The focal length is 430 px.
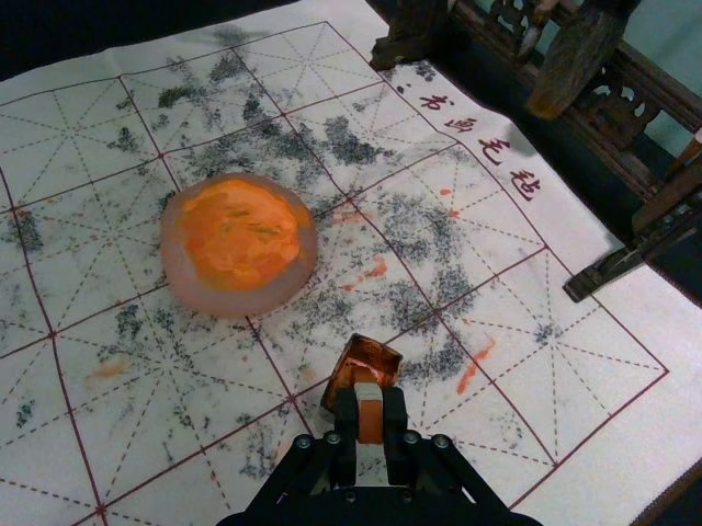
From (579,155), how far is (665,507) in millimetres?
240

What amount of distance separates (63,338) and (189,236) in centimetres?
8.8

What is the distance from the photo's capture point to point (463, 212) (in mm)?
293

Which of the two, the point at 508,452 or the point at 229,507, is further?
the point at 508,452

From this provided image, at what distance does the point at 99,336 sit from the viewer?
23.8 cm

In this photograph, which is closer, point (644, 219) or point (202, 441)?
point (202, 441)

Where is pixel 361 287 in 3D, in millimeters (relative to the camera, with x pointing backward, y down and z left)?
(-262, 15, -8)

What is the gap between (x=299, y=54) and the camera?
1.250ft

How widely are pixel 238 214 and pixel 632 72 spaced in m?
0.242

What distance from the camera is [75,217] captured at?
10.94 inches

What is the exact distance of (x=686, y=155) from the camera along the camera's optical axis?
21.8cm

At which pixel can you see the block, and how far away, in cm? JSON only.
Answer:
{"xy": [371, 421], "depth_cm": 14.8}

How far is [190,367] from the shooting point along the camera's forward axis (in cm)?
23.4

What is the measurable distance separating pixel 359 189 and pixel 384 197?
0.020 metres

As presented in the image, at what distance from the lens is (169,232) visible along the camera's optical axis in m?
0.262

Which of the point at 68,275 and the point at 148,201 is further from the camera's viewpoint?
the point at 148,201

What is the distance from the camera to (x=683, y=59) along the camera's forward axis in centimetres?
32.0

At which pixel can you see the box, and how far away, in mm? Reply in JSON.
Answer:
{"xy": [364, 358], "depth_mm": 198}

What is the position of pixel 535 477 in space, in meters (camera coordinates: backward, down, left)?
(-0.216, 0.108, -0.095)
